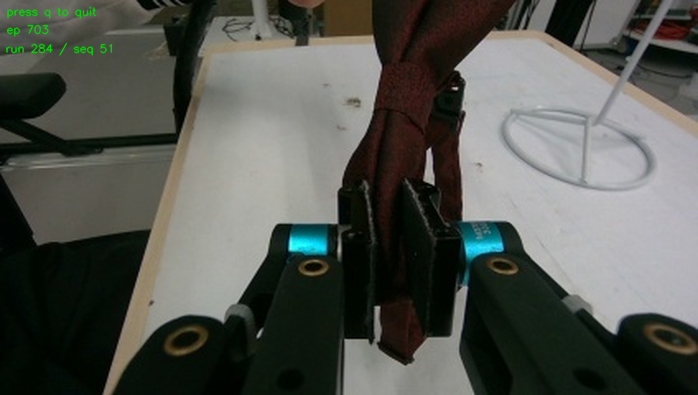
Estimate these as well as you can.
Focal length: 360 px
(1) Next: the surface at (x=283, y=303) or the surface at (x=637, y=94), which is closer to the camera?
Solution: the surface at (x=283, y=303)
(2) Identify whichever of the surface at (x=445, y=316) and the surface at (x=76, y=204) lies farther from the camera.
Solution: the surface at (x=76, y=204)
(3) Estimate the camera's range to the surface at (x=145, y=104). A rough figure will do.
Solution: 182 cm
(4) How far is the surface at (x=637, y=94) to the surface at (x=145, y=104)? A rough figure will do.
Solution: 200 cm
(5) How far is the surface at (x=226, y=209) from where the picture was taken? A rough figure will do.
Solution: 27 cm
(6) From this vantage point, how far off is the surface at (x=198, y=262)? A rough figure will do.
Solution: 24 cm
